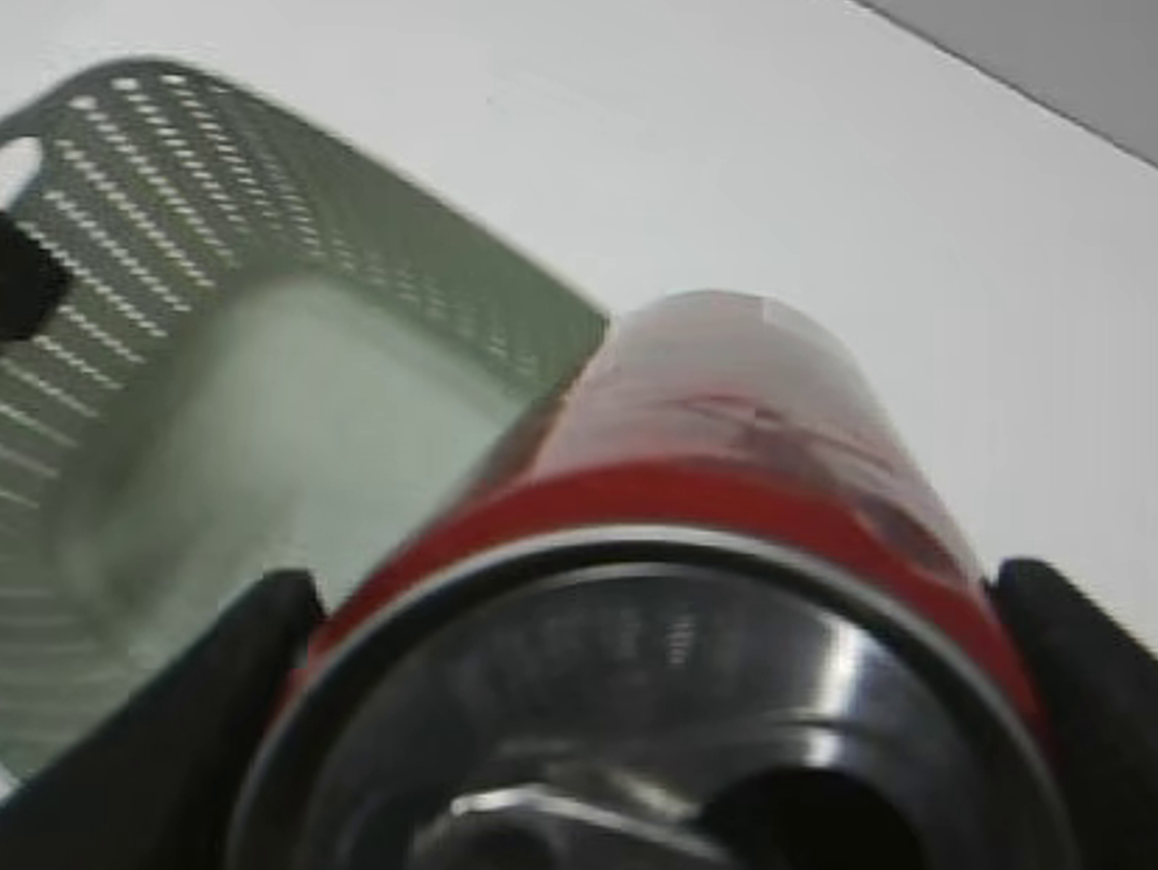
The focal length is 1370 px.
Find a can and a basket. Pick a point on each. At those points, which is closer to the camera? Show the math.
Can: pixel (650, 801), depth: about 8.3 cm
Basket: pixel (283, 353), depth: about 47.9 cm
Depths: 8.3 < 47.9
Answer: can
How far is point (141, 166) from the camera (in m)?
0.438
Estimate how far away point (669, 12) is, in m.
0.528
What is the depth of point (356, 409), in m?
0.470
